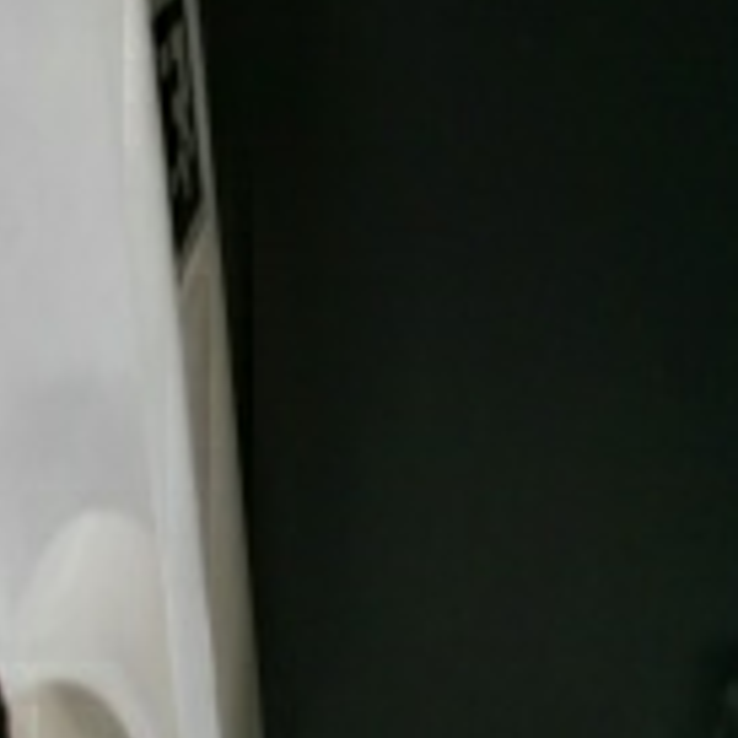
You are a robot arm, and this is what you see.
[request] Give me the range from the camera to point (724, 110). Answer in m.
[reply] 0.140 m
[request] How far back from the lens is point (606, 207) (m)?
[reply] 0.144 m
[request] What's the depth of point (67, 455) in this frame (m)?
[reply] 0.150 m
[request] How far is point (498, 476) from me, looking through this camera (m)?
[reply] 0.154 m
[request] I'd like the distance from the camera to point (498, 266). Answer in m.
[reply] 0.146 m
